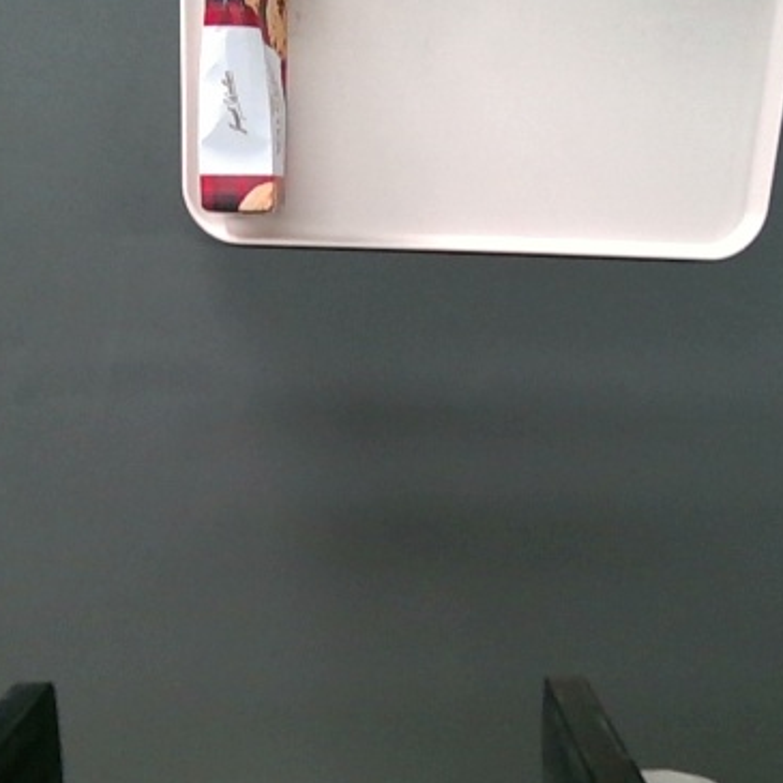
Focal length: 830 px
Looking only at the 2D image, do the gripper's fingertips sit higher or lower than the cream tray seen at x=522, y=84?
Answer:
Lower.
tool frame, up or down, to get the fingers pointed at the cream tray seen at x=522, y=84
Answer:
Up.
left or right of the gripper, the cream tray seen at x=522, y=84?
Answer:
Right.
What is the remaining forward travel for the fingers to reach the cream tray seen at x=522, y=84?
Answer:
15.1 in.
